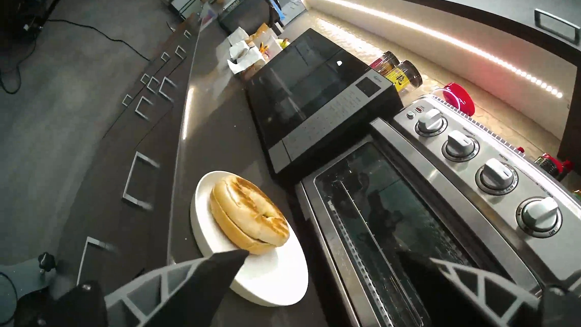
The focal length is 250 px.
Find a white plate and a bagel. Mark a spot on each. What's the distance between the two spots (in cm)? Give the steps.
White plate: at (272, 279), depth ≈ 26.7 cm
Bagel: at (245, 214), depth ≈ 25.1 cm
Offset across the image ≈ 7.8 cm
Depth offset = 26.7 − 25.1 = 1.6 cm
Distance = √(offset across the image² + depth offset²) = √(7.8² + 1.6²) = 8.0 cm
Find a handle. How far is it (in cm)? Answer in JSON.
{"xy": [539, 12], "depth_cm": 37.3}
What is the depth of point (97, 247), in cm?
34.0
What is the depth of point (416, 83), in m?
0.75
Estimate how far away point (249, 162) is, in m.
0.46
